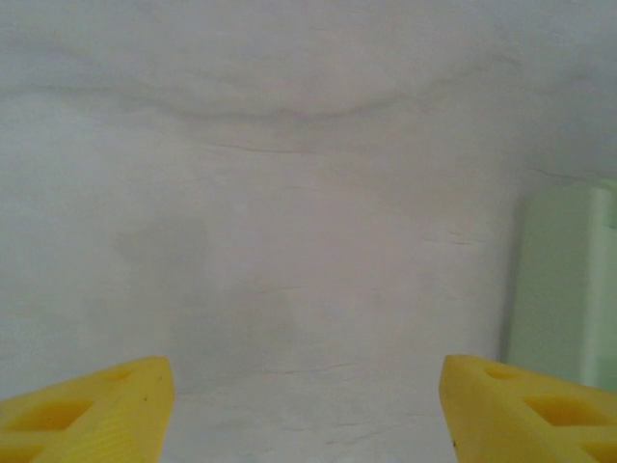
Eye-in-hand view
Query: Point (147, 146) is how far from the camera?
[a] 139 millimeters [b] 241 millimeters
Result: a
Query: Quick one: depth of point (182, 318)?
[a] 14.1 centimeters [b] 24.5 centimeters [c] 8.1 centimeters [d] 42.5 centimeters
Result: a
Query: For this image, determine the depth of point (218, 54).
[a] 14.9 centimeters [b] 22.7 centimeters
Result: a
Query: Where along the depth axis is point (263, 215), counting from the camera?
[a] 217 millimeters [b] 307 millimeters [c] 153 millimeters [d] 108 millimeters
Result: c
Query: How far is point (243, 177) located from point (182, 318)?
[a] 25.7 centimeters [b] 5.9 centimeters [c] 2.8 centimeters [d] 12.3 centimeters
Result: b
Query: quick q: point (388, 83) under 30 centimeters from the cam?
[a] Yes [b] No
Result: a
